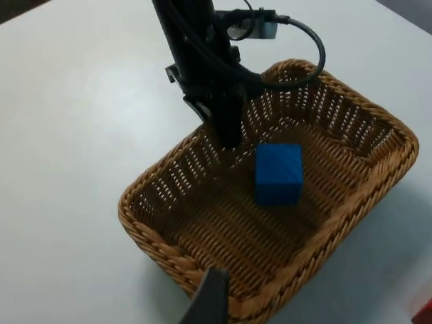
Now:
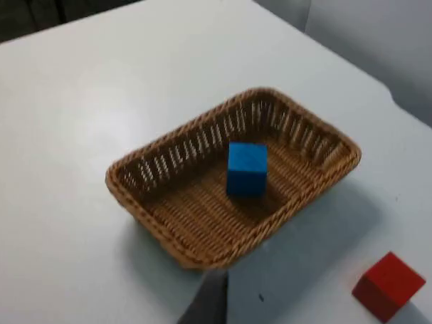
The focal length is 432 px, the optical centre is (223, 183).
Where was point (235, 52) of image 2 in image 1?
hidden
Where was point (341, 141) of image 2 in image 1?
[393, 128]
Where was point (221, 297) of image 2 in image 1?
on the gripper
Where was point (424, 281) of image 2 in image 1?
out of view
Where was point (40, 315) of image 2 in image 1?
out of view
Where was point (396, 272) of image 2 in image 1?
out of view
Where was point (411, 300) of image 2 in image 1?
out of view
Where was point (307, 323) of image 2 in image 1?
out of view
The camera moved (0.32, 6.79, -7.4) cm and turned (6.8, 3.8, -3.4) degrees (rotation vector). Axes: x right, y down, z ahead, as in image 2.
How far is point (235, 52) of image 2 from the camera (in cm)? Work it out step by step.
Match in image 1: hidden, so can't triangulate
Estimated depth ≈ 82.6 cm
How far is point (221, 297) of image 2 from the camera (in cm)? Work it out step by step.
Match in image 1: it moves with the camera, so can't triangulate
Estimated depth ≈ 9.7 cm
